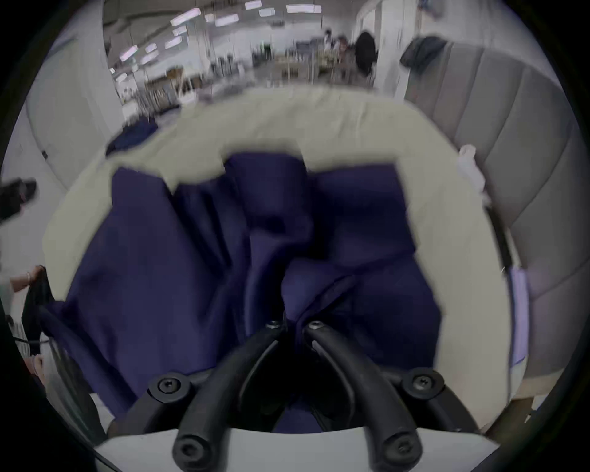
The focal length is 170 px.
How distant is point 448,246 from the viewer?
0.153m

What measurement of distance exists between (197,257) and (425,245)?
230mm

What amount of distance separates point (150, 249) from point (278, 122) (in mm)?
321

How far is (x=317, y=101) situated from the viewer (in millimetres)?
402

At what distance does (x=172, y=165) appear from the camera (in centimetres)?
25.2

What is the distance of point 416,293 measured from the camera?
12.0cm

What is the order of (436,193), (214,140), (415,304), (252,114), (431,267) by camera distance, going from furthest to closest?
1. (252,114)
2. (214,140)
3. (436,193)
4. (431,267)
5. (415,304)

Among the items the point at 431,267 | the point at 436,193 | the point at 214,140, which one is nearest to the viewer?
the point at 431,267

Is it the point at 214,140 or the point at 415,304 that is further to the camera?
the point at 214,140

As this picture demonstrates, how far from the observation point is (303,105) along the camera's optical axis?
378mm

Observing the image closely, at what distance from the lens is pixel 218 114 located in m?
0.383

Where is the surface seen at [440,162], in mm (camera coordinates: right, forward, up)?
(287, 246, 148)

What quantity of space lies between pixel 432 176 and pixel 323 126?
0.222 meters

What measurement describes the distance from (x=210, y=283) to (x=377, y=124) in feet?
1.410

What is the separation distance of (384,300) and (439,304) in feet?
0.201

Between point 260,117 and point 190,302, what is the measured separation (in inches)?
15.25

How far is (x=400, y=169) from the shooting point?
22.3cm

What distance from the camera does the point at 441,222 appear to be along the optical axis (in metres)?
0.170

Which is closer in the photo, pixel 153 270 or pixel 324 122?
pixel 153 270

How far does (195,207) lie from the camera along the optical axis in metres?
0.171

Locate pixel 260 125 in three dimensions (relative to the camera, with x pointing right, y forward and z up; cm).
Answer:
(-7.2, 30.7, 22.9)

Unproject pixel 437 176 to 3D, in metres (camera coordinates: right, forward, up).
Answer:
(0.242, 0.220, 0.102)

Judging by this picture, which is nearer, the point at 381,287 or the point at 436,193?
the point at 381,287
